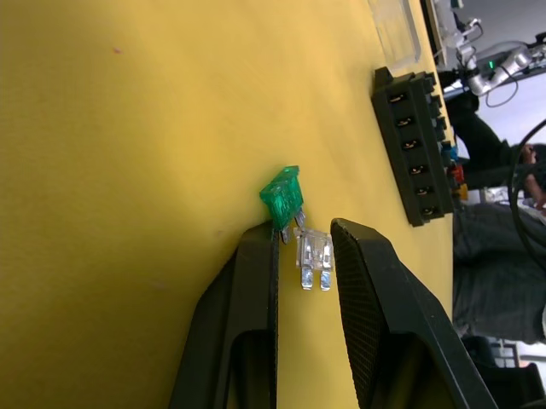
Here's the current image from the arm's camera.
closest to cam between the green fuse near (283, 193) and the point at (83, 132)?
the point at (83, 132)
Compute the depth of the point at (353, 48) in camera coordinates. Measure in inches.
approx. 7.9 in
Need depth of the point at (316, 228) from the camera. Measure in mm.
approx. 118 mm
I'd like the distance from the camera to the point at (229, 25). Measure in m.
approx. 0.101 m
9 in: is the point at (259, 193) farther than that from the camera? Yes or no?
no
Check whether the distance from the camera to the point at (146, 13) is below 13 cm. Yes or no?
yes
